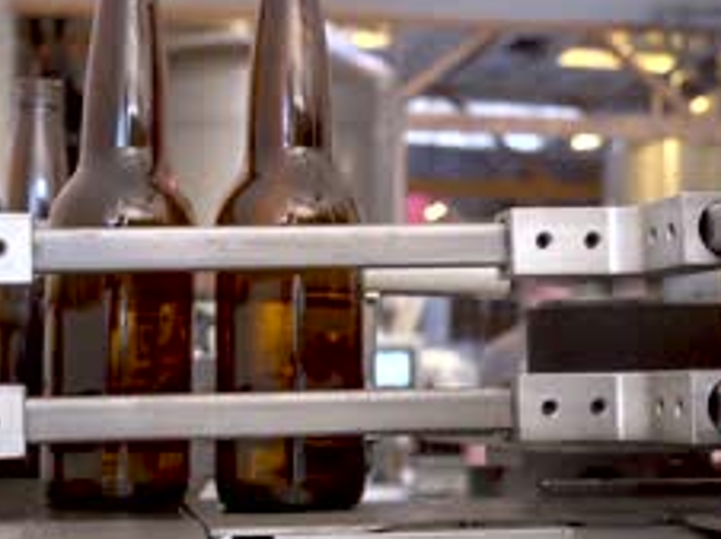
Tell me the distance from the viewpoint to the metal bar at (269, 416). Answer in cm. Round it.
81 cm
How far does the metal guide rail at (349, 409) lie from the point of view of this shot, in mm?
814 mm
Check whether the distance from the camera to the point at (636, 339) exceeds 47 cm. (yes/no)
yes
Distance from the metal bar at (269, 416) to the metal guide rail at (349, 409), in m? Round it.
0.03 m
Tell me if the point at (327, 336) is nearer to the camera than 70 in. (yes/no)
yes
